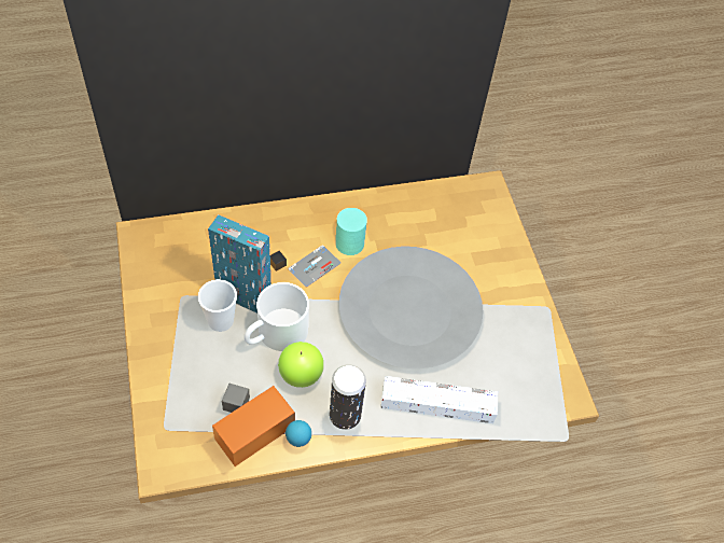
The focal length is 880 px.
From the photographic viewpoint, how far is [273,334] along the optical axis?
1.489 metres

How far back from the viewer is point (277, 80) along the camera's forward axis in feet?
5.501

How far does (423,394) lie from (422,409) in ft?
0.089

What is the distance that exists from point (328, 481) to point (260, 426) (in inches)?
32.14

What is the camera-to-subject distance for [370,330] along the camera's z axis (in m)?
1.557

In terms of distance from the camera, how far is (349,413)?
1.401m

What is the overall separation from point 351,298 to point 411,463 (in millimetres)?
762

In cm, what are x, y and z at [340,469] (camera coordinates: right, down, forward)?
(-5.2, 48.7, 217.8)

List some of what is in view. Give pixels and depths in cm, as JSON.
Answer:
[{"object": "ball", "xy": [298, 433], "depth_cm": 140.3}, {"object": "box", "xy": [440, 400], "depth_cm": 145.7}]

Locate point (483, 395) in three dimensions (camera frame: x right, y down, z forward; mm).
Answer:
(200, 205, 1467)

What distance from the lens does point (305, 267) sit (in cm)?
163.4

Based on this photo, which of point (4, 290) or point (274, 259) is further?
point (4, 290)

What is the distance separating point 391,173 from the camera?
198.7cm

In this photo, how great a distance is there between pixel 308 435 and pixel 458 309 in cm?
37.0

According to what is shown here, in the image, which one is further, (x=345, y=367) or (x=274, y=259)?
(x=274, y=259)

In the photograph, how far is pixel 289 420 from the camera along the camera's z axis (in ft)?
4.656

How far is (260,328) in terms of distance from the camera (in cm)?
151.1

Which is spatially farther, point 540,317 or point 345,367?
point 540,317
